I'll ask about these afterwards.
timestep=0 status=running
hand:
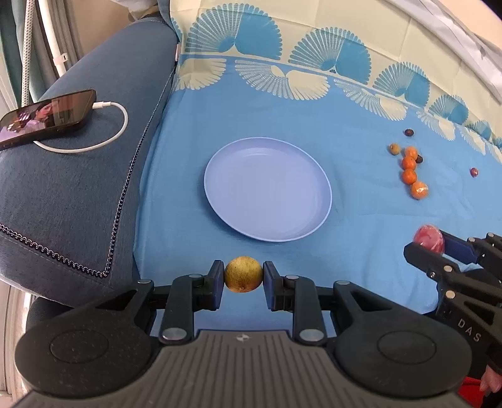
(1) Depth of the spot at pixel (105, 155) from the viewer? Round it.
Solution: 24 centimeters
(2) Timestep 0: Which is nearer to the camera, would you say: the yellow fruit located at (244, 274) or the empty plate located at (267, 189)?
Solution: the yellow fruit
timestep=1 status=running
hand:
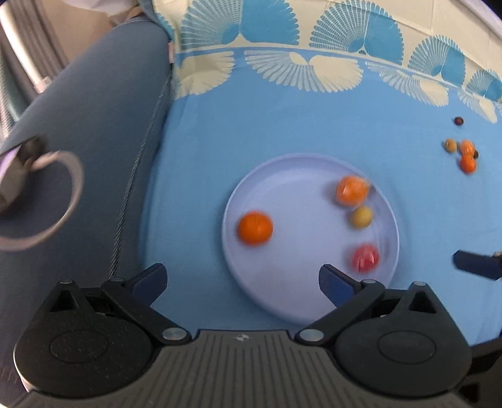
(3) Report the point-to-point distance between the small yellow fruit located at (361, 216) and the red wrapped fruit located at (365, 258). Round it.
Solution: 5 centimeters
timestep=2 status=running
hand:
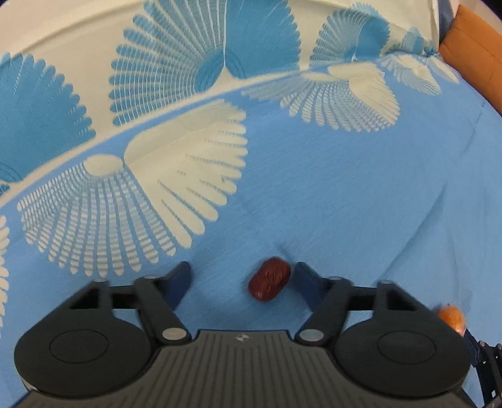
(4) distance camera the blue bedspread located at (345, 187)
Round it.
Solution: 17 centimeters
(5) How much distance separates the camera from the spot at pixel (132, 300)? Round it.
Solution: 8 centimeters
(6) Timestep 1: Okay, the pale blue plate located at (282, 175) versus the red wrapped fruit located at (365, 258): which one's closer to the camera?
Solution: the red wrapped fruit
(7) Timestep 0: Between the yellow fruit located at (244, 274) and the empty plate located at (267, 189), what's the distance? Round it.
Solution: 25 centimeters
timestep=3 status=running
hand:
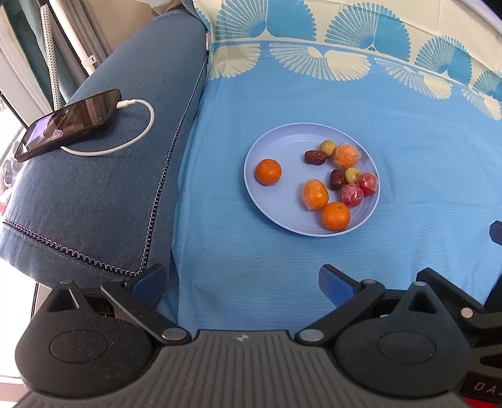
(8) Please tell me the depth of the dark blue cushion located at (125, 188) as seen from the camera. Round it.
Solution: 24 centimeters
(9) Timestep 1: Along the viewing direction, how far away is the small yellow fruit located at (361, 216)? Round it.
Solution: 24 centimeters
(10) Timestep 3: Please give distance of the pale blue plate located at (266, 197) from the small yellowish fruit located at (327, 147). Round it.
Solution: 13 centimeters
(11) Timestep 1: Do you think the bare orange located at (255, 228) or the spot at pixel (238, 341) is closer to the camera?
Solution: the spot at pixel (238, 341)
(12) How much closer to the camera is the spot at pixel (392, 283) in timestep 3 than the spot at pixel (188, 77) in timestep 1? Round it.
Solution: 20 centimeters
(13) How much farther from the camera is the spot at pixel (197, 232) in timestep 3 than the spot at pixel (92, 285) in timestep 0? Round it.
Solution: 11 centimeters
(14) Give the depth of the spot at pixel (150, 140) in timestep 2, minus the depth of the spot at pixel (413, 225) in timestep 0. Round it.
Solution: -17 centimeters
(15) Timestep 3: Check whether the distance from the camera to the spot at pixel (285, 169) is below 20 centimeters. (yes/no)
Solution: no
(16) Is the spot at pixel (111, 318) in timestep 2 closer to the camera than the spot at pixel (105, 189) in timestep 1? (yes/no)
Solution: yes
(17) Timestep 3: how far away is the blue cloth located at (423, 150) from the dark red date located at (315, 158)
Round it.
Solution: 24 centimeters
